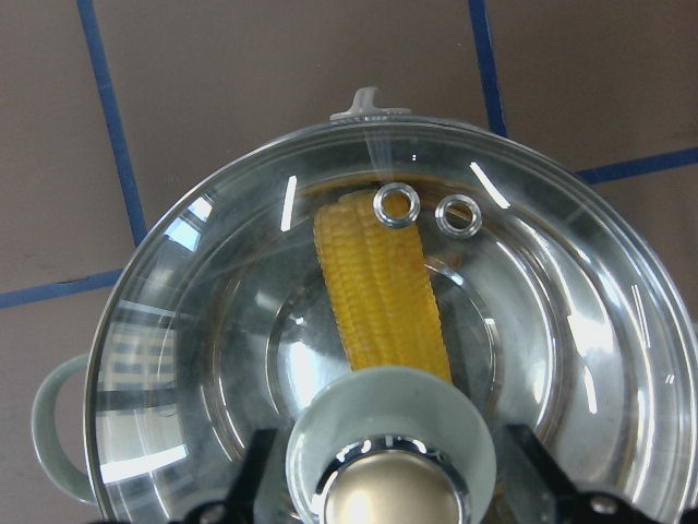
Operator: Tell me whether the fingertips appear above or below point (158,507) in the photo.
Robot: above
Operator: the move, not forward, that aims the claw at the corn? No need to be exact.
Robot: 0 cm left and 4 cm up
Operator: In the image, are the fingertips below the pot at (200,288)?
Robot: yes
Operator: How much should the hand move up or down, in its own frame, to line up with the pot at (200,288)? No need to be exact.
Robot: 4 cm up
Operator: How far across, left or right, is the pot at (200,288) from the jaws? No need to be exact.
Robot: 8 cm left
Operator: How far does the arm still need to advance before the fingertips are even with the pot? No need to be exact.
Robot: 7 cm
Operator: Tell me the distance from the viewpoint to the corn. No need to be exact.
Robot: 23 cm
